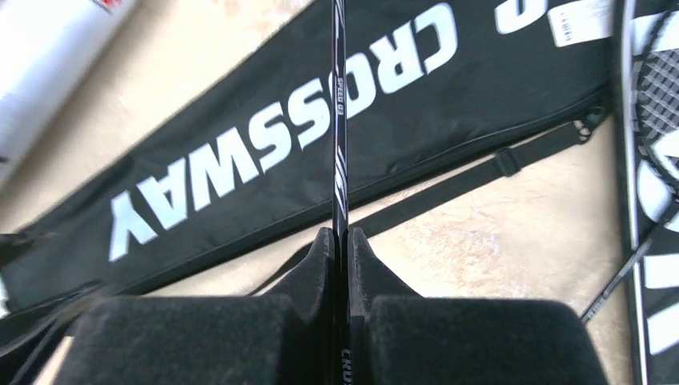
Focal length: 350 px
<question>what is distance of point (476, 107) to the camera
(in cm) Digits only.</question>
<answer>30.8</answer>
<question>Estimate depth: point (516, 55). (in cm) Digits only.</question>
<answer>30.4</answer>
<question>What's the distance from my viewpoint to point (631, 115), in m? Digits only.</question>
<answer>0.270</answer>
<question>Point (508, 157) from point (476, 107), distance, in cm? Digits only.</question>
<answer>5.4</answer>
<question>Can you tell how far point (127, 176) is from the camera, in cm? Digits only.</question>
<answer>31.0</answer>
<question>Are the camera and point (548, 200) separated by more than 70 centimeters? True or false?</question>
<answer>False</answer>
